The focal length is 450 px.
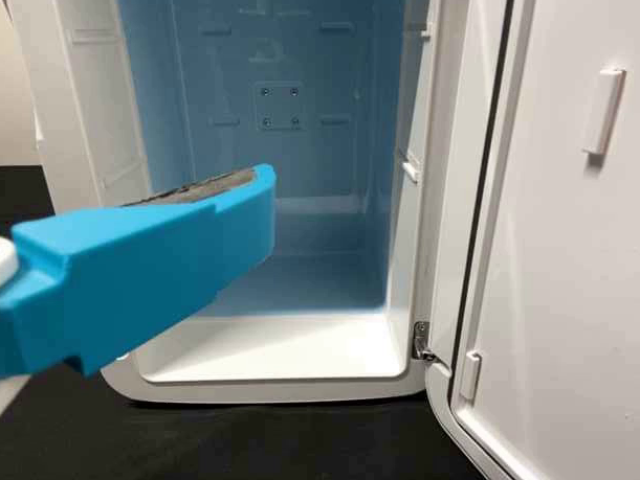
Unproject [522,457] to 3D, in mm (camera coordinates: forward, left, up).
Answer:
(282, -122, -132)

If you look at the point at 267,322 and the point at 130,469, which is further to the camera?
the point at 267,322

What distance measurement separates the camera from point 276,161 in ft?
1.565

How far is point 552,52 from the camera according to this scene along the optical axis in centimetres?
21.8

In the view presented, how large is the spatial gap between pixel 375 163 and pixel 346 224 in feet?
0.283

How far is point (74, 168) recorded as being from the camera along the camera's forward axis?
276 millimetres

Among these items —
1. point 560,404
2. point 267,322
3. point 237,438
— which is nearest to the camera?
point 560,404

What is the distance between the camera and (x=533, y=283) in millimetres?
250

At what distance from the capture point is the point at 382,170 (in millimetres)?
432

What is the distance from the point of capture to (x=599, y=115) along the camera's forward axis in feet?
0.667

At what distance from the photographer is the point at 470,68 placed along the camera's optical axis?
0.261 metres

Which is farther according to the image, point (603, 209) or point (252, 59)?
point (252, 59)

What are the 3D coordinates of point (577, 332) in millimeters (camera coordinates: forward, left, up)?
(232, -128, -46)

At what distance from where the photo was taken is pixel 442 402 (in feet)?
1.092

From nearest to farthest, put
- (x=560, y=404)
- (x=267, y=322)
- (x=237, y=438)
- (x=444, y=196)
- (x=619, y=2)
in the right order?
(x=619, y=2) < (x=560, y=404) < (x=444, y=196) < (x=237, y=438) < (x=267, y=322)

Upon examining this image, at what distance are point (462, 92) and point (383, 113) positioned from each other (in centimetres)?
15.5

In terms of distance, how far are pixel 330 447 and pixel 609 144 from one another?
265 millimetres

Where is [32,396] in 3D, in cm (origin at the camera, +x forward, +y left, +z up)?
(38.2, 24.0, -13.2)

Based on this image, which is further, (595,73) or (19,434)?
(19,434)

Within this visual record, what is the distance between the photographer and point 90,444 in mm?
340

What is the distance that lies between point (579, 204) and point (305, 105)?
29.6 centimetres

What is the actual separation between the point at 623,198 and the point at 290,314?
0.293m

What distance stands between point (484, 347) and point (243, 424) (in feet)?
0.626
